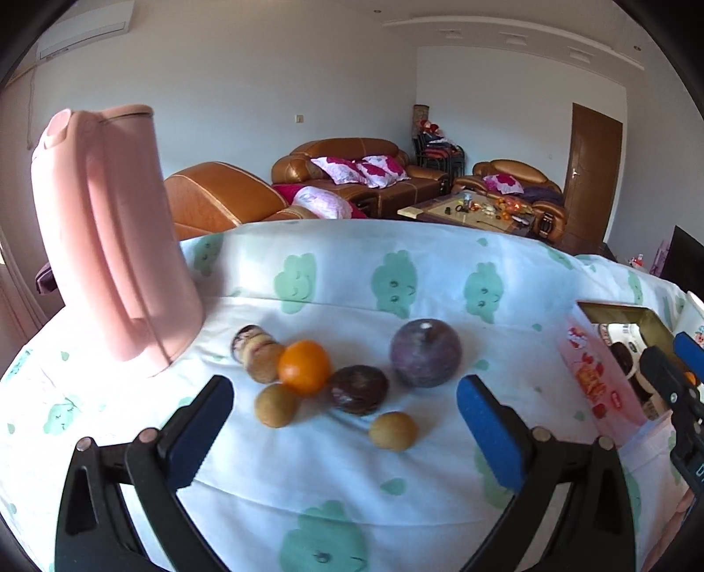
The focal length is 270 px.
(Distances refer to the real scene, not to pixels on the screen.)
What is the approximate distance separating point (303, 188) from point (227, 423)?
4.240 feet

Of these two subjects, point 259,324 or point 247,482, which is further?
point 259,324

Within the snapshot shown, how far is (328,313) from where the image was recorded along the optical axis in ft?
0.800

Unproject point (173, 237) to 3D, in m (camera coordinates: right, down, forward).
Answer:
(-0.150, -0.056, 0.198)

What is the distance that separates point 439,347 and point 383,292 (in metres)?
0.104

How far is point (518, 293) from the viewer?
9.24 inches

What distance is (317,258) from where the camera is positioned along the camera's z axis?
25.6cm

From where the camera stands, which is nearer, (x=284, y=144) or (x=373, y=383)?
(x=373, y=383)

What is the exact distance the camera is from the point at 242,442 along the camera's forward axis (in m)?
0.141

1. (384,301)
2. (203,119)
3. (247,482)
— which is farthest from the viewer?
(203,119)

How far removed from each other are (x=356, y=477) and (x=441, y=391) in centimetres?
8.6

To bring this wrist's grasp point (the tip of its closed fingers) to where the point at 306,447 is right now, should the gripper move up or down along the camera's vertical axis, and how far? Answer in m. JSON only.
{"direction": "down", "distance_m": 0.052}

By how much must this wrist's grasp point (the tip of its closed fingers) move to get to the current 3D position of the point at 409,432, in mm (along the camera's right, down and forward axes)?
(37, 38, 4)

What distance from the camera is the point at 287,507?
0.110 m

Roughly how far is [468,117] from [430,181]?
1.686m

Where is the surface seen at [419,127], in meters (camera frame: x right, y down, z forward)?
(1.156, -2.656, 3.397)

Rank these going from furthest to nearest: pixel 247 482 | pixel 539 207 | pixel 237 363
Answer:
1. pixel 539 207
2. pixel 237 363
3. pixel 247 482

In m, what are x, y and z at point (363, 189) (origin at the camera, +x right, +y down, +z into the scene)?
(0.152, -0.892, 2.024)

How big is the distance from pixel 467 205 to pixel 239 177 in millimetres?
1485

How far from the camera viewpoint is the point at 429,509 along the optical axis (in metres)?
0.107

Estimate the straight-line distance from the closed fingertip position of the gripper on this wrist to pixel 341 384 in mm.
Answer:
32

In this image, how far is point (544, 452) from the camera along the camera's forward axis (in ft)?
0.165

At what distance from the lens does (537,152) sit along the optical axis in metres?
2.729

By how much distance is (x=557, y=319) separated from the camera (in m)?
0.228

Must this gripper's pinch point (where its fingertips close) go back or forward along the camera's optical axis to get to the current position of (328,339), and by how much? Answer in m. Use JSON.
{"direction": "forward", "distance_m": 0.089}

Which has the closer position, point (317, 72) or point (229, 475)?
point (229, 475)

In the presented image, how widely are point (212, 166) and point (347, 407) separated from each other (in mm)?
1246
